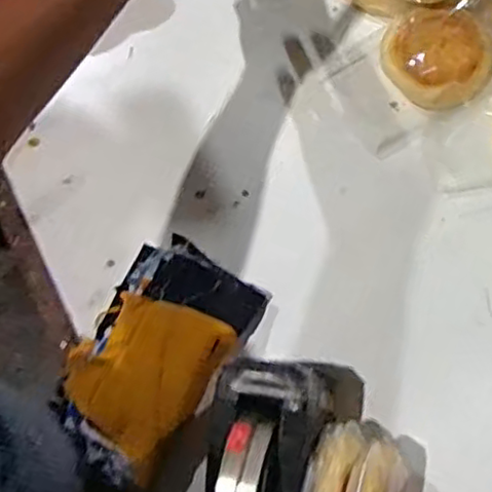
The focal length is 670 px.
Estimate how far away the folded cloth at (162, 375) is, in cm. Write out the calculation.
Endpoints: (225, 270), (87, 462)
Actual span ≈ 20.3 cm
Span in pixels = √((225 - 87)² + (462 - 270)²) = 236 px
Depth = focal length · actual span / span in pixels = 670 · 20.3 / 236 = 57.6 cm
